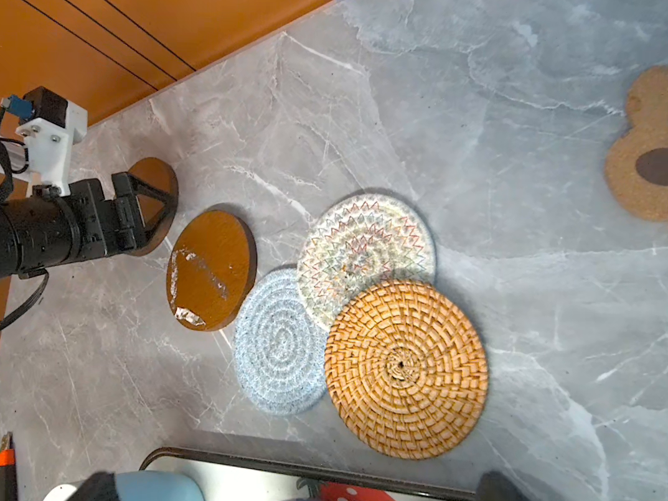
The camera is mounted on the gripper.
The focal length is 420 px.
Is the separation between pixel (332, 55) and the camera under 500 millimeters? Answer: Yes.
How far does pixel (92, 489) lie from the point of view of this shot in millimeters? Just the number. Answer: 81
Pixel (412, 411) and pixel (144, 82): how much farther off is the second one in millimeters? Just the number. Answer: 262
